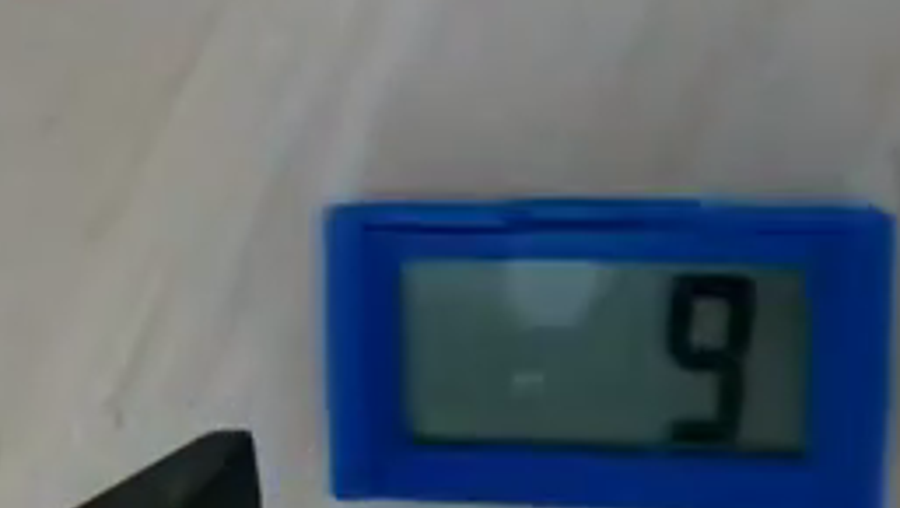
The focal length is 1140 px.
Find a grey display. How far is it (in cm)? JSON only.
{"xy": [611, 359], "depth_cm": 14.0}
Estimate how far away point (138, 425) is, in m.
0.158
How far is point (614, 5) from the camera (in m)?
0.137
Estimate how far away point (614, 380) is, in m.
0.141
